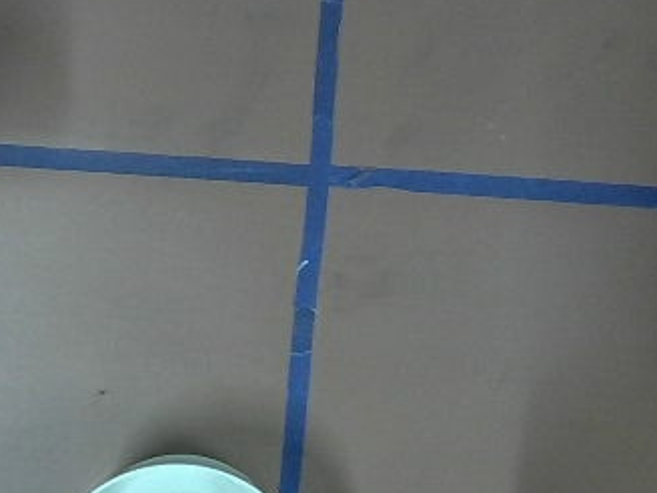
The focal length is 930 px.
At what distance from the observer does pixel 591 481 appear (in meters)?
0.458

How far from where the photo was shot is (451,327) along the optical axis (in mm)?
441

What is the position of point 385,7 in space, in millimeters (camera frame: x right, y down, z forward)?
(24, -105, 420)

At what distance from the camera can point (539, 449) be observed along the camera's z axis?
45.3cm

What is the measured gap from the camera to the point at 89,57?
40.8cm

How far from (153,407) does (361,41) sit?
0.192 metres

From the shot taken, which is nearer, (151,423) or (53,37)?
(53,37)

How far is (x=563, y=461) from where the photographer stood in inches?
17.94

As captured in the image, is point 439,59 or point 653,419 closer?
point 439,59

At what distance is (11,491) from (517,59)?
0.308 metres

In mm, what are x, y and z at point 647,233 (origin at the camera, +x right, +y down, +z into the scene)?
(145, -5, 446)

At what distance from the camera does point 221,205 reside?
0.423 metres

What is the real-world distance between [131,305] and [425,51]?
6.88 inches

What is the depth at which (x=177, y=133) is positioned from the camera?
0.416m

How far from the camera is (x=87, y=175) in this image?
1.359ft

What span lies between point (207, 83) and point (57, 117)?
0.226 feet

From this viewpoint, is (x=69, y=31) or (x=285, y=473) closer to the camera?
(x=69, y=31)

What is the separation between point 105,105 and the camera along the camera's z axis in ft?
1.349

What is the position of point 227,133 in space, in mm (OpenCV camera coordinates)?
(-45, -51, 419)

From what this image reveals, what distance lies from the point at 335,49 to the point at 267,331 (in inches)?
5.15

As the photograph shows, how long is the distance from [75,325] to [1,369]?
0.135ft
